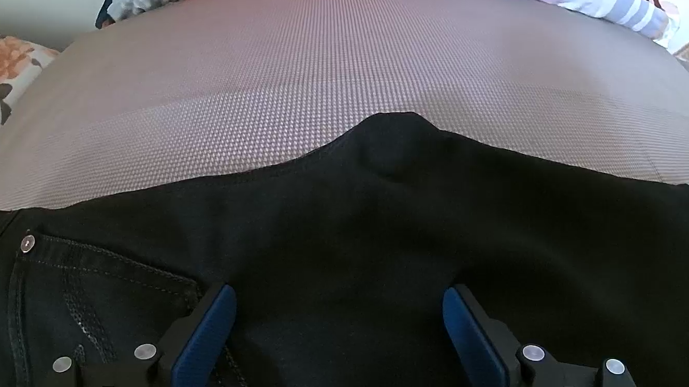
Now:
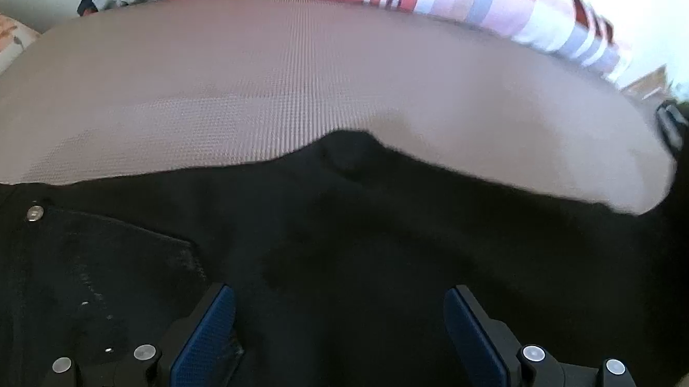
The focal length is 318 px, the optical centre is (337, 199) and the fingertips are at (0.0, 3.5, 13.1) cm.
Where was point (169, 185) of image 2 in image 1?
[180, 200]
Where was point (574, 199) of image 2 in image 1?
[641, 178]
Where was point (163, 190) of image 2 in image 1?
[173, 206]
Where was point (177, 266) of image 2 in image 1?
[182, 305]
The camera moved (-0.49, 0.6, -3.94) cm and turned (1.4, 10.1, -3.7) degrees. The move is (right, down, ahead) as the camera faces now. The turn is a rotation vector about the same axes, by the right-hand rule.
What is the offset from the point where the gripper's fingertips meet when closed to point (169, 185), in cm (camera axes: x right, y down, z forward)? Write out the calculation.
Match in image 1: (180, 200)
Lens distortion: significant, but it mostly cancels in the depth
With the camera's turn undone = (180, 200) rotated by (-1.4, -10.1, 3.7) degrees = (103, 195)
Shift in x = 103 - 169 = -66 px
Pixels from centre = 103 - 337 = -234 px
Depth = (focal length * move right - pixels from centre * move ahead) / shift = (318 * (-0.49) - (-234) * (-3.94)) / (-66) = (-155.82 - 921.96) / (-66) = -1077.78 / (-66) = 16.3 cm
Right of the camera ≈ -9.5 cm
Down from the camera ≈ -0.8 cm
From the fingertips = (right, down, depth) - fingertips = (-9.5, -0.8, 16.3) - (0.0, 3.5, 13.1) = (-9.5, -4.3, 3.2) cm
Between the fingers? no
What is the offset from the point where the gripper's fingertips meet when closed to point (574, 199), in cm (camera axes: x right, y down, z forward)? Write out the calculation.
Match in image 1: (641, 178)
Lens distortion: too large to triangulate
Depth ≈ 23.0 cm
Right of the camera ≈ 21.5 cm
Down from the camera ≈ 0.0 cm
From the fingertips = (right, down, depth) - fingertips = (21.5, 0.0, 23.0) - (0.0, 3.5, 13.1) = (21.5, -3.5, 9.9) cm
Between the fingers? no
